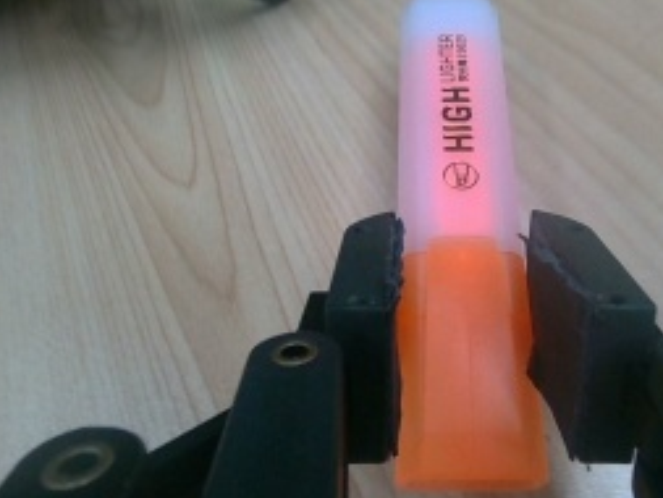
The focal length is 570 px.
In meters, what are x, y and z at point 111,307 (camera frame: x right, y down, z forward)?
(-0.053, 0.014, 0.149)

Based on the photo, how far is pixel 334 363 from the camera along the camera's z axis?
0.069 meters

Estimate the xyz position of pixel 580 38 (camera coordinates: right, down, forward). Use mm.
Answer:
(76, -65, 163)

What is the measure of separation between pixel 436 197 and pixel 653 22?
11.4 cm

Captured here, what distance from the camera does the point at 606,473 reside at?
3.99 inches

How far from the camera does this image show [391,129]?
160mm

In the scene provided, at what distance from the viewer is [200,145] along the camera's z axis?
0.572 feet

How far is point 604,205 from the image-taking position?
131 millimetres

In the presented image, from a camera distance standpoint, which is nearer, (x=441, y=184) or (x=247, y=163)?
(x=441, y=184)

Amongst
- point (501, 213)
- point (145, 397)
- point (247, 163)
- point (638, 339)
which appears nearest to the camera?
point (638, 339)

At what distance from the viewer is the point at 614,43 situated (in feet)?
0.519

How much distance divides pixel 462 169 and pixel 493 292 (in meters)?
0.029

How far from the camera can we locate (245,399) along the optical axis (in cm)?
6.4

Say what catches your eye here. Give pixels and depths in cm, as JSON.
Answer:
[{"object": "orange highlighter", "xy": [457, 163], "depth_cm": 11.0}]

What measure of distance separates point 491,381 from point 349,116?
0.339 feet

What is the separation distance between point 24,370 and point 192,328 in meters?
0.040

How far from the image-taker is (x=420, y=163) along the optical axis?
0.112m

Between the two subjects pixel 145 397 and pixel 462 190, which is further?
pixel 145 397
